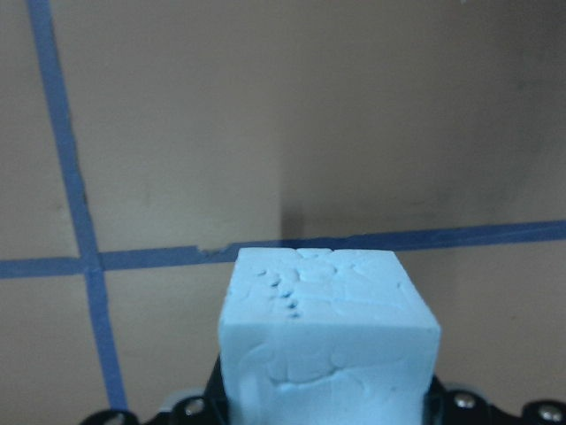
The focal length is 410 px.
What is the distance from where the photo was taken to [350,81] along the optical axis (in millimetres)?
182

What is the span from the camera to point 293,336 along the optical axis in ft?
0.354

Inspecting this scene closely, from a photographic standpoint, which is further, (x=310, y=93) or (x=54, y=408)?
(x=54, y=408)

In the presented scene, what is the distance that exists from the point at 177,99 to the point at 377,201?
103 mm

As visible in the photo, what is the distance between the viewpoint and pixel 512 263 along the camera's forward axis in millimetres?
200

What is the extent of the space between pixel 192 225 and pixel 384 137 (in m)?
0.100

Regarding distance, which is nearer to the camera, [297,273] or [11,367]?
[297,273]

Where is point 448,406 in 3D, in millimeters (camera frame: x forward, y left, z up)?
(103, -41, -49)

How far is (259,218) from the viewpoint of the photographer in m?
0.198

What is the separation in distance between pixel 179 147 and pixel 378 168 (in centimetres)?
9.3

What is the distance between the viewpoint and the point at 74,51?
183 millimetres

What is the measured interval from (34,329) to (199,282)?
0.093 m

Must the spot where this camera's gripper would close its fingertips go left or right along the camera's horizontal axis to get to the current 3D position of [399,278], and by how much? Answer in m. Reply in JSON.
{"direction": "right", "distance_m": 0.025}

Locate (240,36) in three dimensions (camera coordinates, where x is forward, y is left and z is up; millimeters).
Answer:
(179, 19, 76)

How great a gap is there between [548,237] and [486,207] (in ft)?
0.113

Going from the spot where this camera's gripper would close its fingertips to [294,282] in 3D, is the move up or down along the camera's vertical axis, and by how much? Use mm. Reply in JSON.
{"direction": "up", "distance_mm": 35}

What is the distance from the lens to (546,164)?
18.8 centimetres

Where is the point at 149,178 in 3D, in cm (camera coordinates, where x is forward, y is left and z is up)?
(19.5, 6.4, 1.6)

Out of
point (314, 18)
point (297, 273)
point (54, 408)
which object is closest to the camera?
point (297, 273)

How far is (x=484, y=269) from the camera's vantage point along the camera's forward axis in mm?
201

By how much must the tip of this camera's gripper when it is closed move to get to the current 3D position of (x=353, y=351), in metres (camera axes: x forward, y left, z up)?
(-0.051, -0.006, 0.021)

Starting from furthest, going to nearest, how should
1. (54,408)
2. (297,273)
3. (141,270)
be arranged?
(54,408)
(141,270)
(297,273)

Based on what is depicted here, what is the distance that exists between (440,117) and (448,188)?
0.108 feet

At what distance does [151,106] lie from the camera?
187 mm

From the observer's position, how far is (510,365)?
0.213m

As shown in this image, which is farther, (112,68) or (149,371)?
(149,371)

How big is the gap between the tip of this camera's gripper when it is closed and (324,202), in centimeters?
7.2
